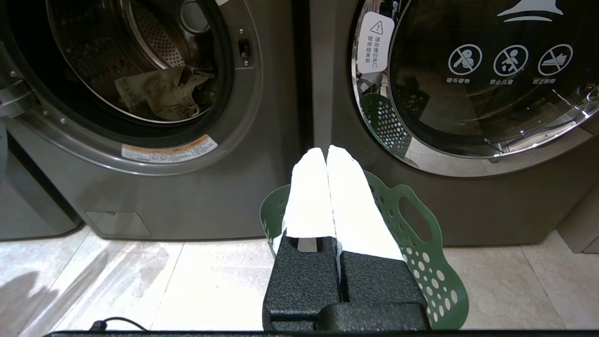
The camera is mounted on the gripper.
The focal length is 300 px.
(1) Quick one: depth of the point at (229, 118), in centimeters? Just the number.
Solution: 70.6
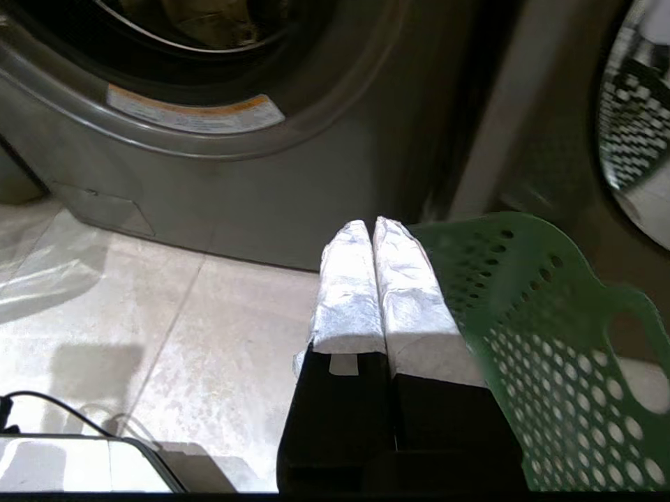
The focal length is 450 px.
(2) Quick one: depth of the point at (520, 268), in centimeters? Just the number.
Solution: 61.4
